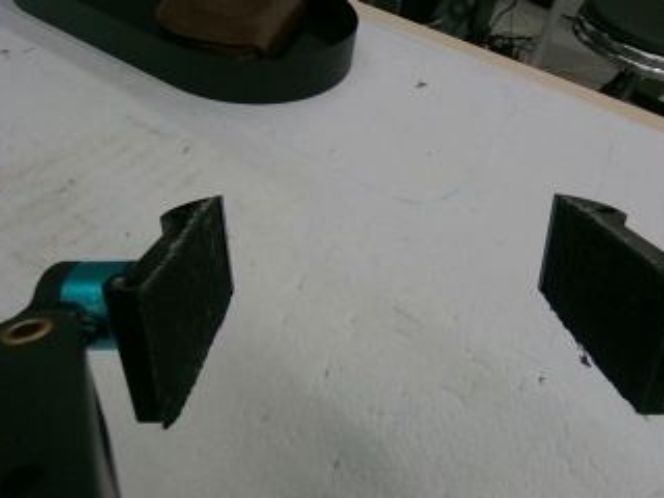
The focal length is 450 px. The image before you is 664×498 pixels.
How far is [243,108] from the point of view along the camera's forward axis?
284 mm

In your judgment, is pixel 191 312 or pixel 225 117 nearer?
pixel 191 312

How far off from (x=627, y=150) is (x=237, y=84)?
26.2 cm

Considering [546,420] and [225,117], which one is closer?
[546,420]

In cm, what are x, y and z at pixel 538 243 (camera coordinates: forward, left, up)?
(22.9, -10.7, 0.3)

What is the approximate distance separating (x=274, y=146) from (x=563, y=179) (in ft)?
0.572

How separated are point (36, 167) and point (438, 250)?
0.206 m

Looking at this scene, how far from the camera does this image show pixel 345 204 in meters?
0.234

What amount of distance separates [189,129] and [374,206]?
11.8 centimetres

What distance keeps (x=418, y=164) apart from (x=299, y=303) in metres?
0.121

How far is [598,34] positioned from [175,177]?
0.862m

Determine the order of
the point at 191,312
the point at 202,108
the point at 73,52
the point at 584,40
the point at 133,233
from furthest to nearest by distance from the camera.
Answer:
the point at 584,40, the point at 73,52, the point at 202,108, the point at 133,233, the point at 191,312

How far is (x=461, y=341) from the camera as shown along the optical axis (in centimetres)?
18.6

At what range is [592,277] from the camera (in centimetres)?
8.9

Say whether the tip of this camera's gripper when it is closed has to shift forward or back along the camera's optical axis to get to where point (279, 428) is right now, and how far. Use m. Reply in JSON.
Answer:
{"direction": "forward", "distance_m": 0.045}

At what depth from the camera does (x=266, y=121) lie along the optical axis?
278 mm

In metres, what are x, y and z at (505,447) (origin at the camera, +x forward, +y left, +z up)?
(0.159, -0.062, -0.071)

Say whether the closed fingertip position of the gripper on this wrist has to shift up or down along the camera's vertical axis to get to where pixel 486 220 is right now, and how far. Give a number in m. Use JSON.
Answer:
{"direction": "up", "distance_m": 0.023}

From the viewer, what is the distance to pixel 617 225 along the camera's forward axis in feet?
0.284

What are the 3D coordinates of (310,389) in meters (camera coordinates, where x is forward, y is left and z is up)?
(0.167, 0.008, -0.052)

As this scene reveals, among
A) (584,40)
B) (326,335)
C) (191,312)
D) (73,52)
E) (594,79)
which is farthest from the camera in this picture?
(594,79)

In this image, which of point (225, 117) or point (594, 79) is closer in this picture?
point (225, 117)

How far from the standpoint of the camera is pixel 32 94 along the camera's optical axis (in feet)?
0.893

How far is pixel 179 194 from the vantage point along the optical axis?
0.227 meters

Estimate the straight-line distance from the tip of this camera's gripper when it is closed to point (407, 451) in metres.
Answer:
0.076

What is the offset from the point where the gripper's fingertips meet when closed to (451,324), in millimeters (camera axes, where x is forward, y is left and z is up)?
(79, -38, -24)

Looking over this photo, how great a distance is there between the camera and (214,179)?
0.778 ft
